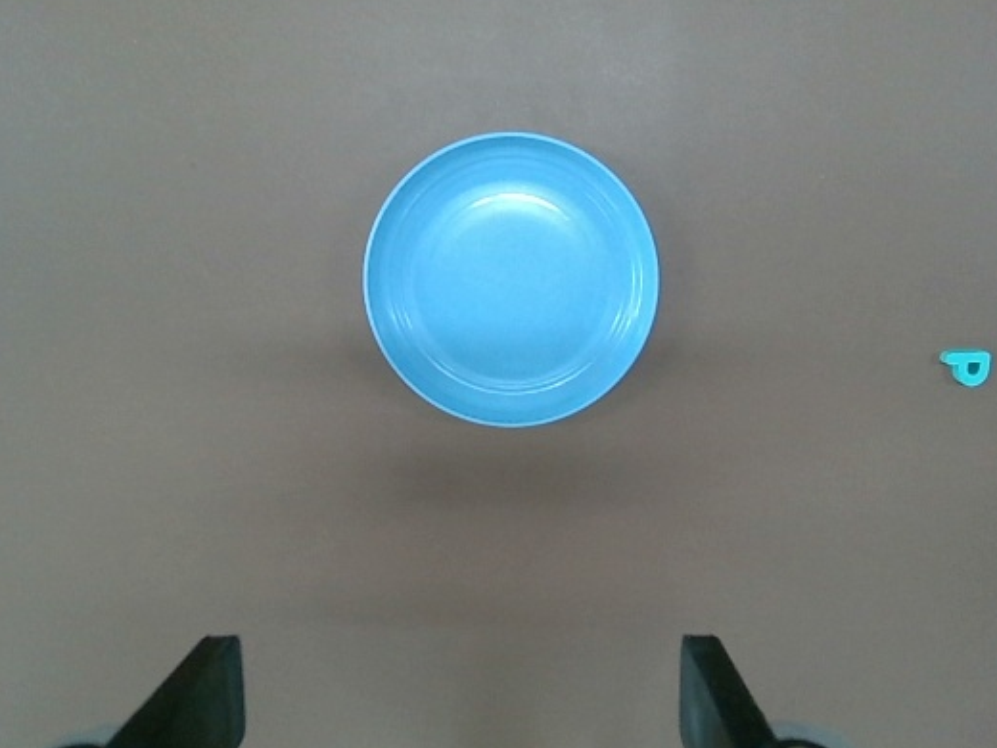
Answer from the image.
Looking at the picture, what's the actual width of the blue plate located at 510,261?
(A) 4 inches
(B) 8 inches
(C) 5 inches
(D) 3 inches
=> B
